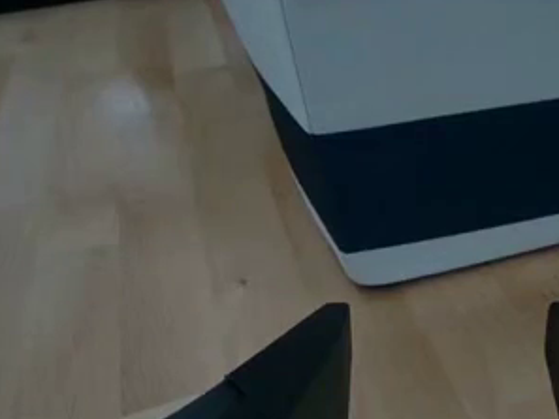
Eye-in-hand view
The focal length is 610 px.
Would the bin at (539, 72) be more than 50 centimeters from the camera in this shot?
no

The spot at pixel (215, 414) vs the spot at pixel (367, 59), which is nearer the lens? Reply in plain English.
Weighing the spot at pixel (215, 414) against the spot at pixel (367, 59) for camera distance, the nearer is the spot at pixel (215, 414).

What's the as-the-crow-flies distance from the spot at pixel (367, 59) to the bin at (539, 72)? A rough figure will do. Reply in plain English.
The vector from the spot at pixel (367, 59) to the bin at (539, 72) has a length of 7 centimeters.

depth from camera for the spot at pixel (529, 284)
A rough figure will do. Reply in plain English.
From the viewpoint of this photo, the spot at pixel (529, 284) is 28 centimeters away.

Which one is less deep in the scene, the spot at pixel (266, 183) or the spot at pixel (448, 111)? Reply in plain English.
Of the spot at pixel (266, 183) and the spot at pixel (448, 111), nearest the camera position is the spot at pixel (448, 111).

What's farther from the viewpoint: the spot at pixel (537, 12) or the spot at pixel (138, 113)? Reply in plain English.
Of the spot at pixel (537, 12) and the spot at pixel (138, 113), the more remote from the camera is the spot at pixel (138, 113).

